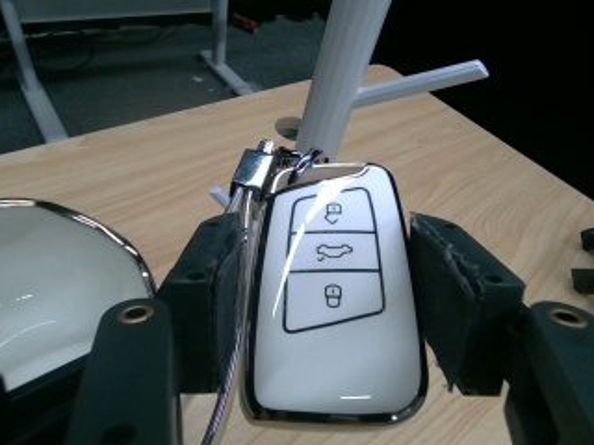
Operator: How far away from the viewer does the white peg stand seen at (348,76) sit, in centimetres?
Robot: 15.4
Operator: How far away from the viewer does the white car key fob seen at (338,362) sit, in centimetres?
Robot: 8.4
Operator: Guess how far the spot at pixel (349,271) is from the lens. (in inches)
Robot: 3.8
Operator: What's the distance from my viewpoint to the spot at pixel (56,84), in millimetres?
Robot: 1618
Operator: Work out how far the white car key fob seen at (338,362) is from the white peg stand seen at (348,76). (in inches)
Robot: 4.4
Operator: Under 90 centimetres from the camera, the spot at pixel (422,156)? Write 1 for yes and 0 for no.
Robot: 1
